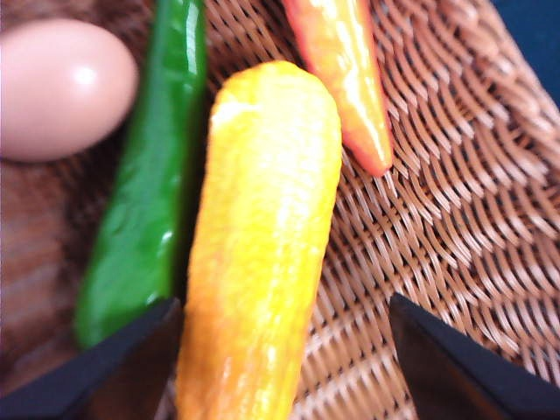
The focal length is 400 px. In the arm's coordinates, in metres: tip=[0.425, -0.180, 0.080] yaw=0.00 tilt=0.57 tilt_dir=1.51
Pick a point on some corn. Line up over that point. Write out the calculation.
Corn: at (263, 236)
Going straight down, the gripper lands at: (289, 306)
Gap right in the picture ~ -0.008 m
Gap up in the picture ~ 0.020 m
Picture right, in the arm's axes = (cos(yaw), sin(yaw)) = (cos(0.00), sin(0.00)) = (1.000, 0.000)
Picture up, in the arm's axes = (-sin(yaw), cos(yaw)) = (0.000, 1.000)
Move = gap right * picture right + gap up * picture up = -0.008 * (1.000, 0.000) + 0.020 * (0.000, 1.000) = (-0.008, 0.020) m
Goal = tip + move = (0.425, -0.180) + (-0.008, 0.020) = (0.417, -0.160) m
Length of the move = sqrt((-0.008)**2 + 0.020**2) = 0.022 m
Lined up before moving (within 0.02 m)? 0.022 >= 0.02, so no
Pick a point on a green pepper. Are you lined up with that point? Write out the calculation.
Green pepper: at (149, 192)
Going straight down, the gripper lands at: (289, 306)
Gap right in the picture ~ -0.046 m
Gap up in the picture ~ 0.037 m
Picture right, in the arm's axes = (cos(yaw), sin(yaw)) = (cos(0.00), sin(0.00)) = (1.000, 0.000)
Picture up, in the arm's axes = (-sin(yaw), cos(yaw)) = (0.000, 1.000)
Move = gap right * picture right + gap up * picture up = -0.046 * (1.000, 0.000) + 0.037 * (0.000, 1.000) = (-0.046, 0.037) m
Goal = tip + move = (0.425, -0.180) + (-0.046, 0.037) = (0.379, -0.143) m
Length of the move = sqrt((-0.046)**2 + 0.037**2) = 0.059 m
Lined up (within 0.02 m)? 0.059 >= 0.02, so no
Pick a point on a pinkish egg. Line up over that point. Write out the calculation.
Pinkish egg: at (62, 87)
Going straight down, the gripper lands at: (289, 306)
Gap right in the picture ~ -0.077 m
Gap up in the picture ~ 0.073 m
Picture right, in the arm's axes = (cos(yaw), sin(yaw)) = (cos(0.00), sin(0.00)) = (1.000, 0.000)
Picture up, in the arm's axes = (-sin(yaw), cos(yaw)) = (0.000, 1.000)
Move = gap right * picture right + gap up * picture up = -0.077 * (1.000, 0.000) + 0.073 * (0.000, 1.000) = (-0.077, 0.073) m
Goal = tip + move = (0.425, -0.180) + (-0.077, 0.073) = (0.348, -0.107) m
Length of the move = sqrt((-0.077)**2 + 0.073**2) = 0.106 m
Lined up before moving (within 0.02 m)? 0.106 >= 0.02, so no
